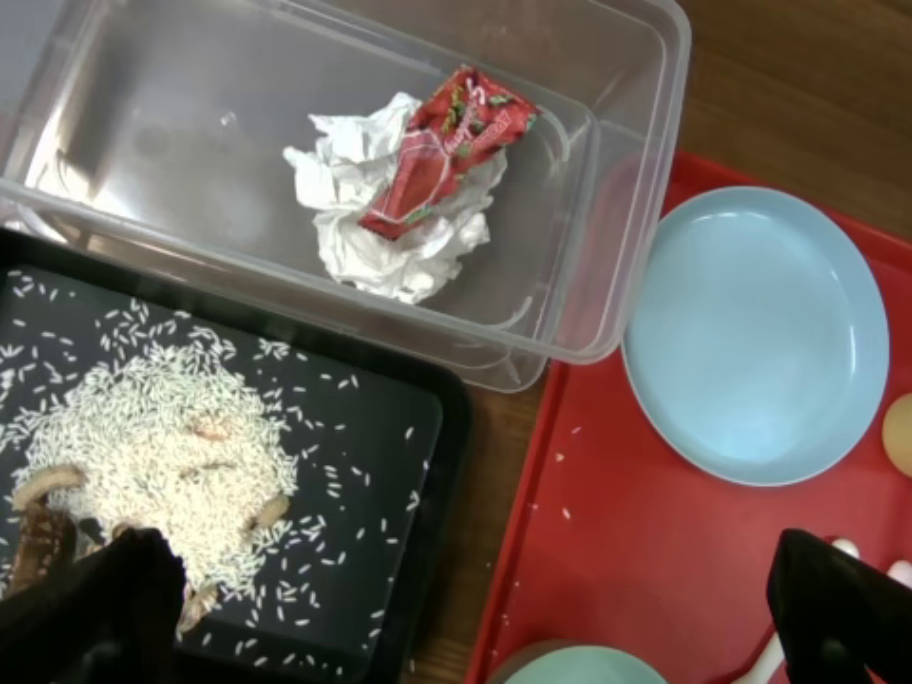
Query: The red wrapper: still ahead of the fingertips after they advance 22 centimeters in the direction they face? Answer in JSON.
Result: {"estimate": true}
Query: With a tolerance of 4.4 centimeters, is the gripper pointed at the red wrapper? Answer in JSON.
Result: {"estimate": true}
